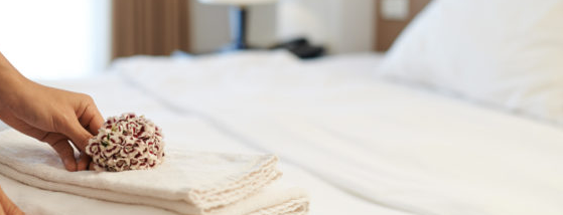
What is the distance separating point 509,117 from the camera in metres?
1.66

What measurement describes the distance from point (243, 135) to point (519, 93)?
0.76 meters

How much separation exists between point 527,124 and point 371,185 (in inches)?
25.9

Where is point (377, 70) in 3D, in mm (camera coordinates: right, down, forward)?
(332, -127, 2240)

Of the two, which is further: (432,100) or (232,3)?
(232,3)

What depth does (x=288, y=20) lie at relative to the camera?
3.40 metres

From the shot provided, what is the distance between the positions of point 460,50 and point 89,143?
136 cm

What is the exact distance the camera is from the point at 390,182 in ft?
3.72

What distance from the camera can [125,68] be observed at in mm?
2106

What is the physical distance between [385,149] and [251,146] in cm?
28

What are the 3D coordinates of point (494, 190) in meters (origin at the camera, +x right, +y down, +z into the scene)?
(0.37, 0.14, 1.10)

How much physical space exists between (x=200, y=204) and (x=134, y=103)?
113 centimetres

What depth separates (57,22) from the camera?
3397 millimetres

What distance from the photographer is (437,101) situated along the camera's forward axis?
71.5 inches

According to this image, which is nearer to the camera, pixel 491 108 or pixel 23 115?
pixel 23 115

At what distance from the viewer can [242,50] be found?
3.23m

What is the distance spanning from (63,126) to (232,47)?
264 centimetres

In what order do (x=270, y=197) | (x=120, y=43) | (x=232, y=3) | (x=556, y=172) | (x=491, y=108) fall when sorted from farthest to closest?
1. (x=120, y=43)
2. (x=232, y=3)
3. (x=491, y=108)
4. (x=556, y=172)
5. (x=270, y=197)

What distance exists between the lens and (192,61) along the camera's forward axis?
222 centimetres

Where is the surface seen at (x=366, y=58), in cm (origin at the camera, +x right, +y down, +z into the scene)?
(34, -20, 258)

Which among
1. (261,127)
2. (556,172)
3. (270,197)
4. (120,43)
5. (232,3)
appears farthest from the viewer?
(120,43)

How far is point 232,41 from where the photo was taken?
12.8 ft
